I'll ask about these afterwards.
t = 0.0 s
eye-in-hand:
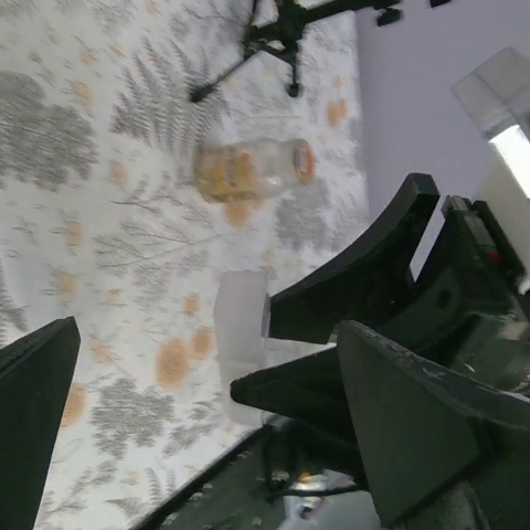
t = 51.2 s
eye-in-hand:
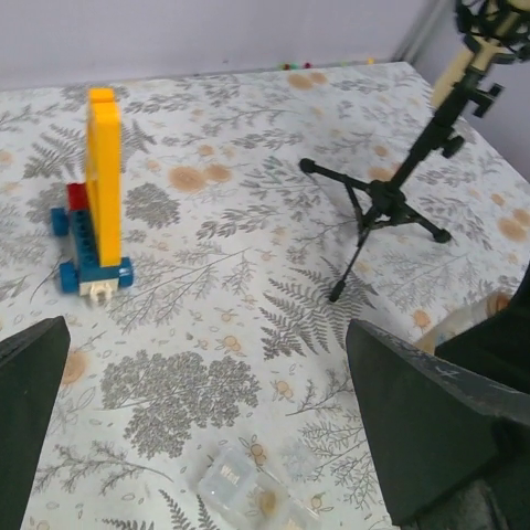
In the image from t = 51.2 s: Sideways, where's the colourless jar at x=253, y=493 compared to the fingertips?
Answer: It's 33 millimetres right.
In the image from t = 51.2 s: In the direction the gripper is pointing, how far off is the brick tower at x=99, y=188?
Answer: About 177 millimetres, forward only.
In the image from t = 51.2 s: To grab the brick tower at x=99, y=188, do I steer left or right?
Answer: From what I can see, left.
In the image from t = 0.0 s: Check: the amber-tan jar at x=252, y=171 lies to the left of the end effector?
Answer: No.
